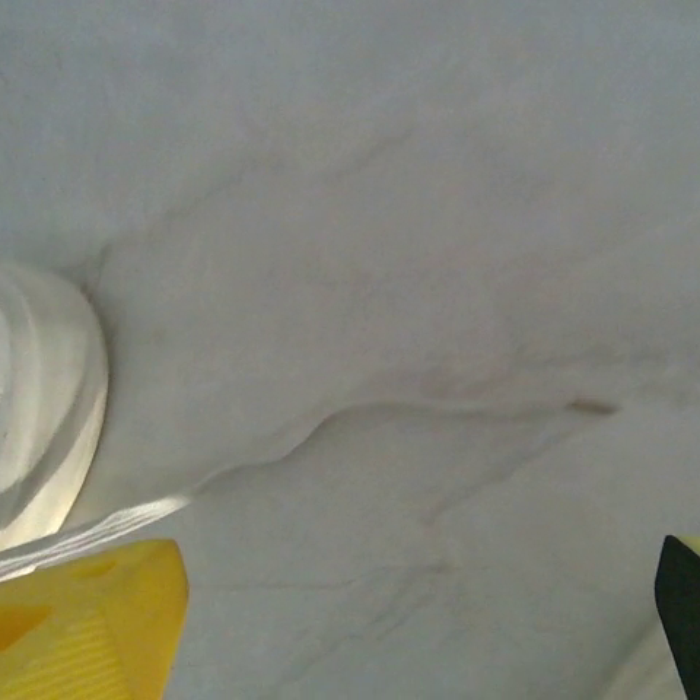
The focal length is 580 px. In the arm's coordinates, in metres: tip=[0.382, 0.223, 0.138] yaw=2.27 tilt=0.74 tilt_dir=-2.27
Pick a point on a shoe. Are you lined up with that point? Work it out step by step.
Shoe: at (29, 349)
Going straight down, the gripper lands at: (470, 534)
Gap right in the image ≈ -0.156 m
Gap up in the image ≈ 0.066 m
Image right, in the arm's axes = (cos(yaw), sin(yaw)) = (cos(2.27), sin(2.27)) = (-0.644, 0.765)
Image up, in the arm's axes = (-sin(yaw), cos(yaw)) = (-0.765, -0.644)
Move = gap right × image right + gap up × image up = -0.156 × (-0.644, 0.765) + 0.066 × (-0.765, -0.644) = (0.050, -0.162) m
Target = tip + move = (0.382, 0.223) + (0.050, -0.162) = (0.432, 0.061) m
Distance to move = √(0.050² + (-0.162)²) = 0.170 m
Lined up (within 0.02 m)? 0.170 ≥ 0.02, so no
